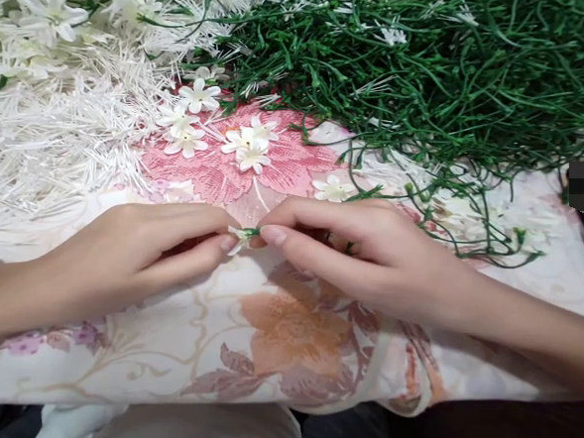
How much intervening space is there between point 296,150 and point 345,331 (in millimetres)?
162

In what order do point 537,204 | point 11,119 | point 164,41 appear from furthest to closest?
point 537,204 > point 164,41 > point 11,119

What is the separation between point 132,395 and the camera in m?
0.17

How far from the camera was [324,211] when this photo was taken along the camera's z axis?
160 millimetres

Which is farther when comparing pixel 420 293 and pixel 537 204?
pixel 537 204

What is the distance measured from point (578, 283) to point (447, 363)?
139mm

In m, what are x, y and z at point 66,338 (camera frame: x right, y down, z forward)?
(-0.123, 0.088, 0.159)

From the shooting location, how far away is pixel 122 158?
184 mm

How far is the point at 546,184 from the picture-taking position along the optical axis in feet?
1.06

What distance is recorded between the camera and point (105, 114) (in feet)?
0.55

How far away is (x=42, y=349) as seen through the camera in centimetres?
15.4

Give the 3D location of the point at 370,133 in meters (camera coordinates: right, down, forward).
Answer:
(0.059, -0.089, 0.257)

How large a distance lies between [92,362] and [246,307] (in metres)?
0.09

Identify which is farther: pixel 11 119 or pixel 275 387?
pixel 275 387

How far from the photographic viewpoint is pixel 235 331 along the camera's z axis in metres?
0.19

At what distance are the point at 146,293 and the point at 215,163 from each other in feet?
0.41

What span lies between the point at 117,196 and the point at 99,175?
22 millimetres

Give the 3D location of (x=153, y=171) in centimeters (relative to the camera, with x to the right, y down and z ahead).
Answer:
(-9.4, -4.3, 19.5)

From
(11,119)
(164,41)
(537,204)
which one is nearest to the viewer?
(11,119)

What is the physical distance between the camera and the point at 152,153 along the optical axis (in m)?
0.20

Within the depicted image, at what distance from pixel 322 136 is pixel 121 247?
0.635 feet

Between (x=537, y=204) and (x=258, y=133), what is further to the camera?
(x=537, y=204)

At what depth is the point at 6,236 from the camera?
15.5 cm
